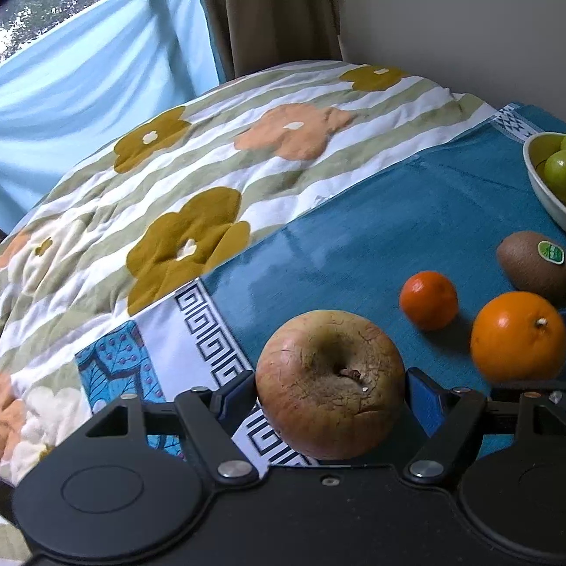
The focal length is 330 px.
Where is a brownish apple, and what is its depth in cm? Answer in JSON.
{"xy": [330, 372], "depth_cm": 13.0}
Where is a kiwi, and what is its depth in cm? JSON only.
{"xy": [533, 262], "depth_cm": 18.5}
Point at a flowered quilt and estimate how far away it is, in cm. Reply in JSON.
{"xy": [178, 195], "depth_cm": 59.9}
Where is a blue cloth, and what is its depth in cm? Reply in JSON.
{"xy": [122, 62], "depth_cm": 80.1}
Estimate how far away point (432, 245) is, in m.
0.24
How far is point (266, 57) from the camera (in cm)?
105.4
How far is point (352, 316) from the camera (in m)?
0.15
